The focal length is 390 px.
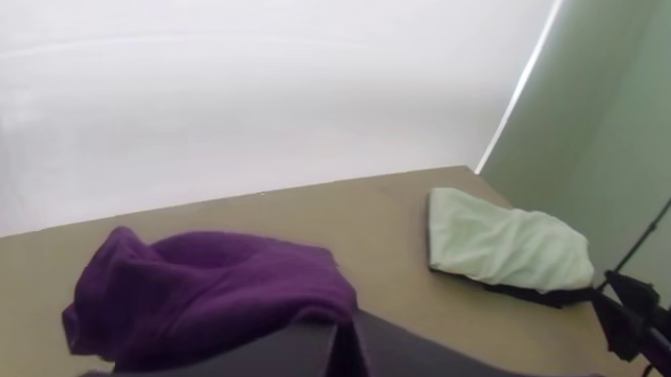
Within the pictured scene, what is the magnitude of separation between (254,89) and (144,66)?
7.74 inches

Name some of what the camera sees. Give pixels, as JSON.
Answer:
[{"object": "t-shirt", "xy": [211, 285]}]

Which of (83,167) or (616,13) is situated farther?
(616,13)

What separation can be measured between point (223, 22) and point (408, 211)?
45.5cm

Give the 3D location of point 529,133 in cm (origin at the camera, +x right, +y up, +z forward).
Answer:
(64.4, 19.2, 119.5)

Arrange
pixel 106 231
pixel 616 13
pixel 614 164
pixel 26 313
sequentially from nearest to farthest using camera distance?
pixel 26 313 < pixel 106 231 < pixel 616 13 < pixel 614 164

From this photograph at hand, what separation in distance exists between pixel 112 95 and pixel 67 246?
0.23 metres

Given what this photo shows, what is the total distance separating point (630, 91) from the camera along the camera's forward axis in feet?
4.43

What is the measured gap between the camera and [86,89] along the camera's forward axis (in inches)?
18.89

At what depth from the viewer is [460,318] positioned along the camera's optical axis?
531mm

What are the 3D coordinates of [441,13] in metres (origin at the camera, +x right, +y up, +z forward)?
(0.219, 0.372, 0.748)

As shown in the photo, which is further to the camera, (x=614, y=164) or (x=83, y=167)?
(x=614, y=164)

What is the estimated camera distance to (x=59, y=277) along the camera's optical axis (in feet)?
1.31

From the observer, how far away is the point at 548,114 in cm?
121.4

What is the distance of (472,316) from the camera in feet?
1.77

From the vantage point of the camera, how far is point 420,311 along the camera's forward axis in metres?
0.52

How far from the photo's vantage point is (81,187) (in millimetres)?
559

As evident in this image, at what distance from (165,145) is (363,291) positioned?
1.304 feet
